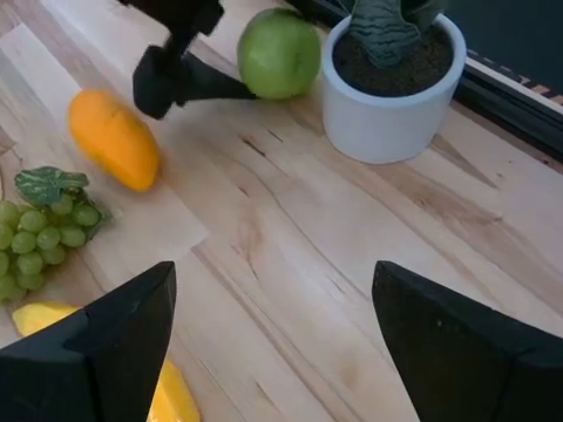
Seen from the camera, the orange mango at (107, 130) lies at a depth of 314 millimetres.
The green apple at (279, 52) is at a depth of 308 millimetres.
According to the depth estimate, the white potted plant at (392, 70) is 258 millimetres from the camera.
